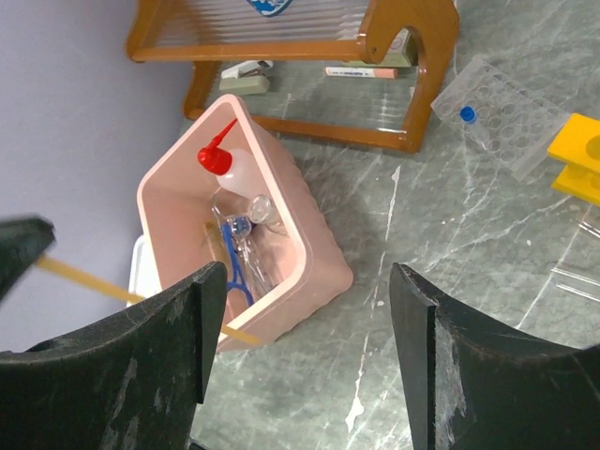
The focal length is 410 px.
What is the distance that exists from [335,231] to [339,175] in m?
0.080

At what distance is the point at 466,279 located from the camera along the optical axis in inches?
17.09

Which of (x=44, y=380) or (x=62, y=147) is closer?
(x=44, y=380)

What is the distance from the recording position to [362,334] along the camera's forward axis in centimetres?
49.2

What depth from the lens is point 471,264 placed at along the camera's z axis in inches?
17.13

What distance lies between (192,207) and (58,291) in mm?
289

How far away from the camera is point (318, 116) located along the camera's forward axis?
624mm

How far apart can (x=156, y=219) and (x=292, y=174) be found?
8.08 inches

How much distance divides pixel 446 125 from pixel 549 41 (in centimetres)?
14.2

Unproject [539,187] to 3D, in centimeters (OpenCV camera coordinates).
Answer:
(25.3, -4.0, 41.2)

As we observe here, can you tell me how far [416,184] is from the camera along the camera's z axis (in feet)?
1.636

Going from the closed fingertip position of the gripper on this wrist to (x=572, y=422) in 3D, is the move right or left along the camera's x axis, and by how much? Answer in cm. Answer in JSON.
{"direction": "right", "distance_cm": 2.8}

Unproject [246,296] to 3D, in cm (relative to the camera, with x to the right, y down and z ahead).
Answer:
(-7.6, 10.2, 58.4)

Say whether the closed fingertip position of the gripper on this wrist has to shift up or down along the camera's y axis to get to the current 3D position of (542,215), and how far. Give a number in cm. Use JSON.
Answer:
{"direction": "up", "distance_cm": 2.8}

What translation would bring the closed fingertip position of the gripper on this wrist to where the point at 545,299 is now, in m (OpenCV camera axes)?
(0.238, 0.055, 0.235)

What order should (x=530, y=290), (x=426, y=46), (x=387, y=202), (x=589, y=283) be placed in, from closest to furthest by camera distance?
1. (x=589, y=283)
2. (x=530, y=290)
3. (x=426, y=46)
4. (x=387, y=202)

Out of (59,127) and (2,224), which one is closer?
(2,224)

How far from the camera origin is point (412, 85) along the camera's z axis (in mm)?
537

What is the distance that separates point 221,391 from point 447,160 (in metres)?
0.452

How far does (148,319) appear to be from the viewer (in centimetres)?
9.3

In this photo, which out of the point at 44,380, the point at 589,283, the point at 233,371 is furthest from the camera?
the point at 233,371

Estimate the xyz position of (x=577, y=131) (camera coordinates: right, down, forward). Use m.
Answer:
(0.231, -0.077, 0.321)

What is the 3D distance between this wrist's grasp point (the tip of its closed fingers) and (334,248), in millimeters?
363

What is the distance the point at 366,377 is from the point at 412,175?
0.251m

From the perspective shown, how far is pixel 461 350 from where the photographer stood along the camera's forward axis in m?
0.071

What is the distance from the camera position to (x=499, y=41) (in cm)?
47.9

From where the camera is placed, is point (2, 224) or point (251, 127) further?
point (251, 127)
